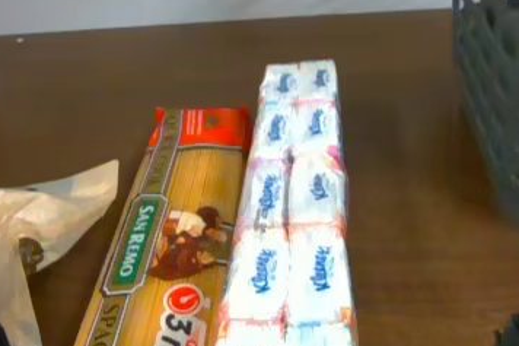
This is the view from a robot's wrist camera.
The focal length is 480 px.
Does the distance from the fingertips to the tissues at pixel 282,263, in a straight line, come to more than 20 centimeters? True or false? False.
What is the camera-frame offset (left/right, up/down, forward/back) of the tissues at pixel 282,263 relative to the spaghetti at pixel 164,276? [cm] right: 6.3; up: 1.6; back: 4.9
